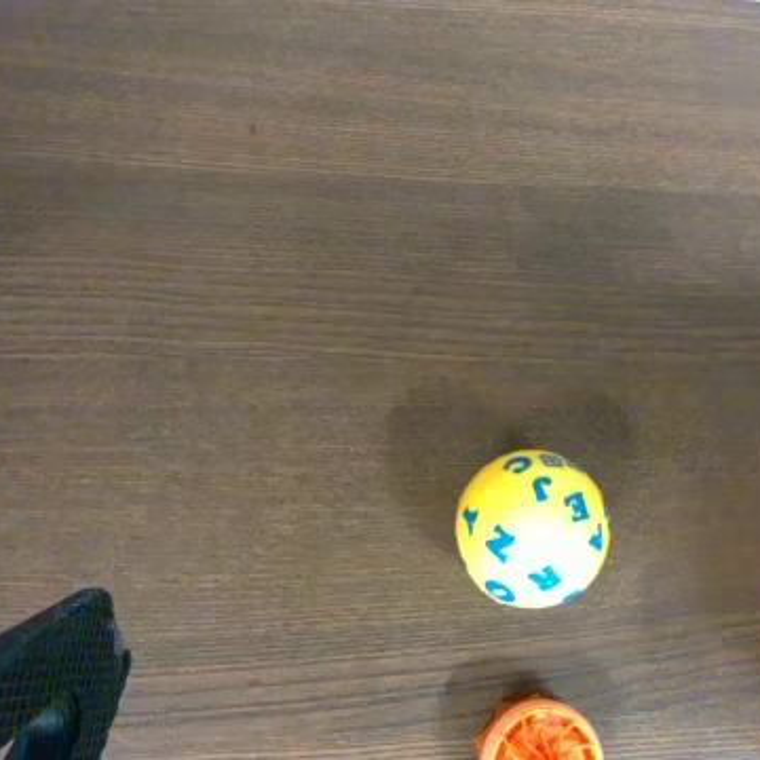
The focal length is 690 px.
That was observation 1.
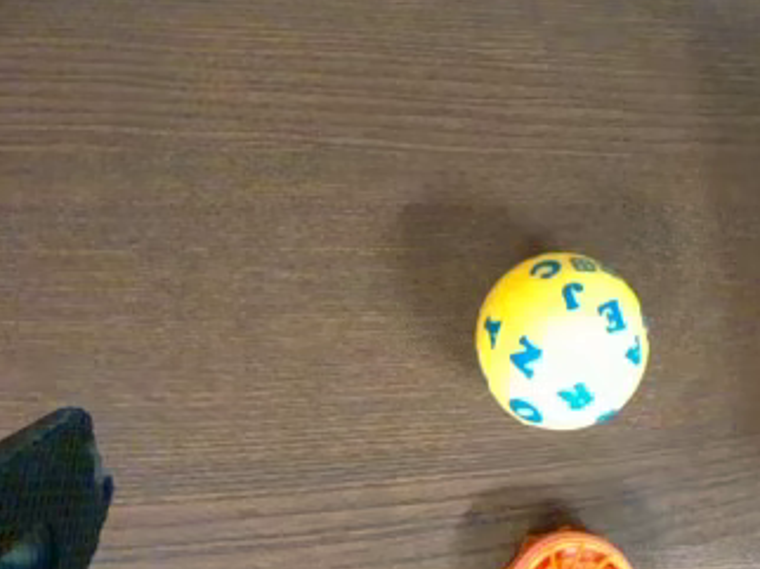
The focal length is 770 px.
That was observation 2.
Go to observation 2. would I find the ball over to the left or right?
right

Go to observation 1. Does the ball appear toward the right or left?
right

